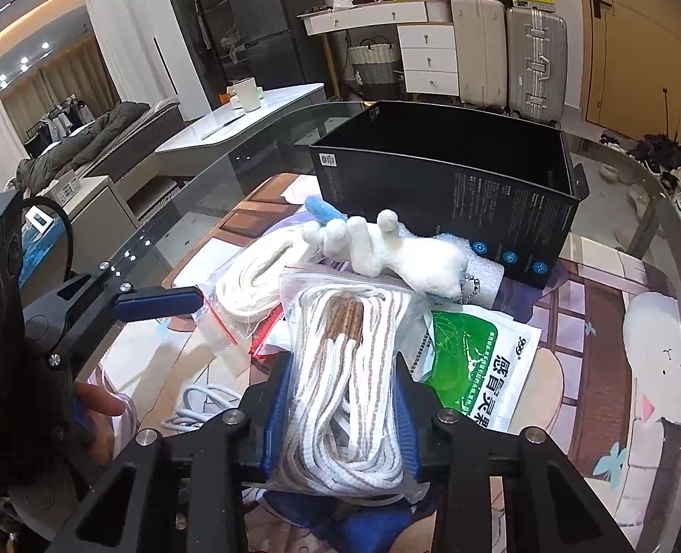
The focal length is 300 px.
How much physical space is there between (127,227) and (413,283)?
0.714 meters

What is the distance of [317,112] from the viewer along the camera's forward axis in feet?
1.746

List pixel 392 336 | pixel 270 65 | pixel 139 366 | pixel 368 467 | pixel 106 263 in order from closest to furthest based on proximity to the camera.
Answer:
pixel 368 467, pixel 392 336, pixel 106 263, pixel 139 366, pixel 270 65

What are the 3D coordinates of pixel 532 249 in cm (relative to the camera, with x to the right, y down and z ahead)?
(11.4, -1.7, 15.0)

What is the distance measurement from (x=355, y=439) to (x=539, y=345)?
0.391 feet

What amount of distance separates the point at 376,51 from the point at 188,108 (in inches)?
86.36

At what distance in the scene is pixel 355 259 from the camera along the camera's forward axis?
0.145 meters

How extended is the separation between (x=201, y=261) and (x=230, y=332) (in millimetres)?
92

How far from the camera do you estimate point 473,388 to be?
11.4cm

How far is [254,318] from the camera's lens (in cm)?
17.0

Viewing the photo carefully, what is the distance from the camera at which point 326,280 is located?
142 millimetres

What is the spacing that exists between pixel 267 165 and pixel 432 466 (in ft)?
1.543

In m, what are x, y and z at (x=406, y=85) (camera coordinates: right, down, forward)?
(0.419, -1.227, 1.584)

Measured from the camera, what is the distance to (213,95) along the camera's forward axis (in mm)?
2300

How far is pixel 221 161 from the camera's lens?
16.88 inches

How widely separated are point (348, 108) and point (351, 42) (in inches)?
76.97

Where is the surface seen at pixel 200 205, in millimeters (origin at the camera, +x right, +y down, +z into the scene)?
(-202, -104, 389)

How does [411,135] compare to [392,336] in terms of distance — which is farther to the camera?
[411,135]

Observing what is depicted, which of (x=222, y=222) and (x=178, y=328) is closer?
(x=178, y=328)

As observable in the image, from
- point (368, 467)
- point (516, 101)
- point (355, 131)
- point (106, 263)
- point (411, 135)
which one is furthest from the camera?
point (516, 101)

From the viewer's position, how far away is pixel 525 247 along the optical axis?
15.3 centimetres

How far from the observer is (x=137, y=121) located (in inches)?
49.88

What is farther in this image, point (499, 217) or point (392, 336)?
point (499, 217)
